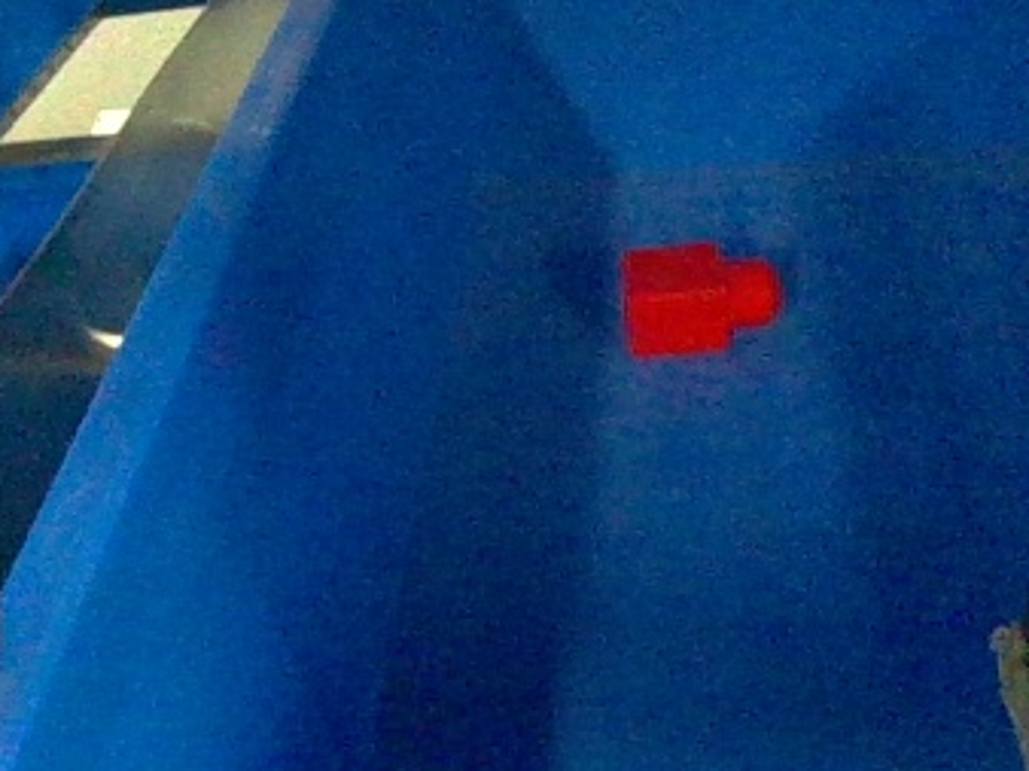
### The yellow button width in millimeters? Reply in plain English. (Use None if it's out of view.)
None

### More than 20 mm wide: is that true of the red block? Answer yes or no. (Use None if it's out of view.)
yes

